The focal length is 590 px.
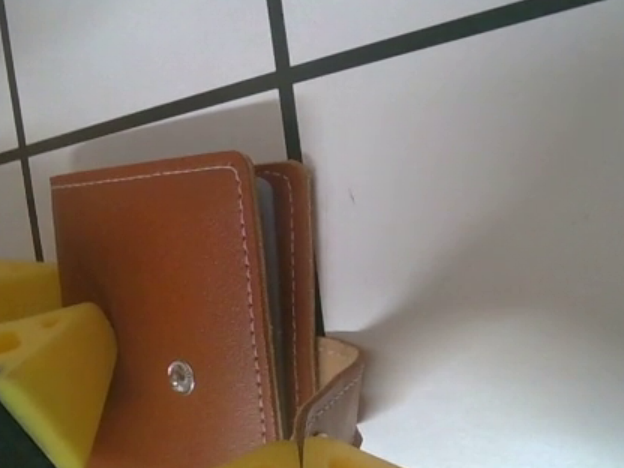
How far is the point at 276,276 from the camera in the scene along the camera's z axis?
137 mm

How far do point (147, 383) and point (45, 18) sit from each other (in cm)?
11.4

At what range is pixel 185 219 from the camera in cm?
13.5

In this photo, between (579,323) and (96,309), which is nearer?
(579,323)

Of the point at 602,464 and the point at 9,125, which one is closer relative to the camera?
the point at 602,464

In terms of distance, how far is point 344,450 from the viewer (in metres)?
0.084

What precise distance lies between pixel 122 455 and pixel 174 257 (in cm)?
6.0

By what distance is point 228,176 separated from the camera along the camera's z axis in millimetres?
127

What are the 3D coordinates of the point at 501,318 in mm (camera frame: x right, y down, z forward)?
(38, 17, 120)

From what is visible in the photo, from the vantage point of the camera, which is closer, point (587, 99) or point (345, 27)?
point (587, 99)

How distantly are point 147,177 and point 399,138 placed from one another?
0.195ft

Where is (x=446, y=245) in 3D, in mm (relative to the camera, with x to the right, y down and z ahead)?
(28, 2, 124)

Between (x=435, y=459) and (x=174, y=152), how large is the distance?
0.100 meters

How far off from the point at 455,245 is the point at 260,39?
66 mm

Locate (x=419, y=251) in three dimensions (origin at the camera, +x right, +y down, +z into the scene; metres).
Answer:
(0.023, 0.004, 0.127)

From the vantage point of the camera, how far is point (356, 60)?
0.131 meters

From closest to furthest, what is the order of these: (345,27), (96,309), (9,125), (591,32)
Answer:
(591,32)
(345,27)
(96,309)
(9,125)

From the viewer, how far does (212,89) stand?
0.150 meters

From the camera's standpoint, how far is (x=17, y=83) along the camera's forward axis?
0.609ft

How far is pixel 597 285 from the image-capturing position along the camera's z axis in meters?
0.111

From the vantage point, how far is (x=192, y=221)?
0.134 metres

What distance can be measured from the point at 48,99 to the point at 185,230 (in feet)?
0.260

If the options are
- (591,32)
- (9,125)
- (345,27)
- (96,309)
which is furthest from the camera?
(9,125)
